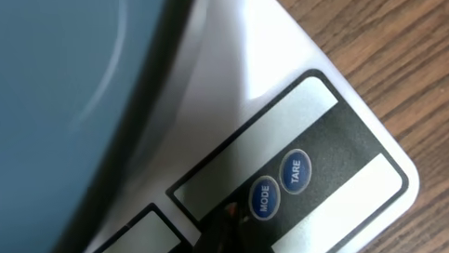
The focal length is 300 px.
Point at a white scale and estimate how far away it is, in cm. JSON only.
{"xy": [278, 144], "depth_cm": 10.5}
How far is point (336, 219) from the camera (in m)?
0.106
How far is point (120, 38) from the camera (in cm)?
10.5
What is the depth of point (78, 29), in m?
0.105
